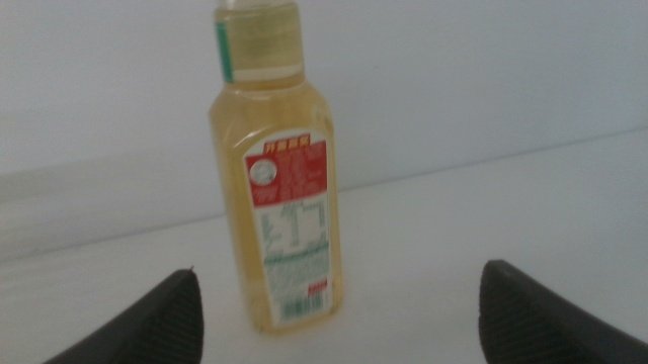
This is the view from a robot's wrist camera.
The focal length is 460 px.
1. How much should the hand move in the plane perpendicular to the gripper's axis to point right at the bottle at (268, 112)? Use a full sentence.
To face the bottle head-on, the hand should translate 2.9 cm to the left and 2.7 cm up.
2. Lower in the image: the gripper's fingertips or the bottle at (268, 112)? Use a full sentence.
The gripper's fingertips are lower in the image.
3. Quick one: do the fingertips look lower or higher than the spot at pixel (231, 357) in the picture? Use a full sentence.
The fingertips are higher in the picture.
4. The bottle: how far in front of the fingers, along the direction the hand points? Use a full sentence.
To be level with the bottle, the gripper must still advance 10.7 cm.
